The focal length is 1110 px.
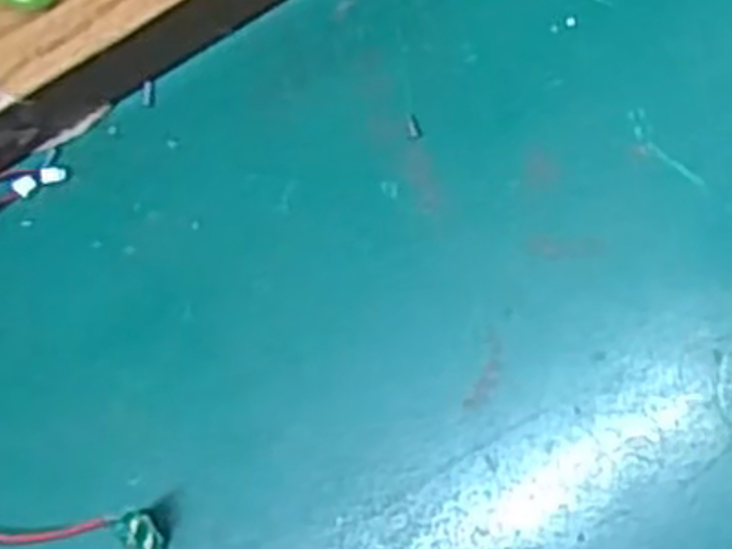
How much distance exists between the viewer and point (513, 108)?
0.267m

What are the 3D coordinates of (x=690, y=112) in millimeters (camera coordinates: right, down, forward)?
(76, -38, 251)

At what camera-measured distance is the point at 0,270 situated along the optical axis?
1.041ft

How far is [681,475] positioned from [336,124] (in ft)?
0.390

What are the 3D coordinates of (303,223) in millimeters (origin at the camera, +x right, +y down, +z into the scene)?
(-14, -13, 285)

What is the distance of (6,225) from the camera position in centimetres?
31.9

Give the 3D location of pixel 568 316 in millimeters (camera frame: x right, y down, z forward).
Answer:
(48, 10, 261)

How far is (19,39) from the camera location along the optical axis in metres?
0.291

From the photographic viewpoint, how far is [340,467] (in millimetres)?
281

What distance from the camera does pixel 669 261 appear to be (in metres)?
0.251

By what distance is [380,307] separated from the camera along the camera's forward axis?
278mm

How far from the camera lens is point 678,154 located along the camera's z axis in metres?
0.251

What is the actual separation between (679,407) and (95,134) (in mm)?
166

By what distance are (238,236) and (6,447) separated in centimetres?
7.9

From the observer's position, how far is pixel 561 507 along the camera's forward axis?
0.850ft
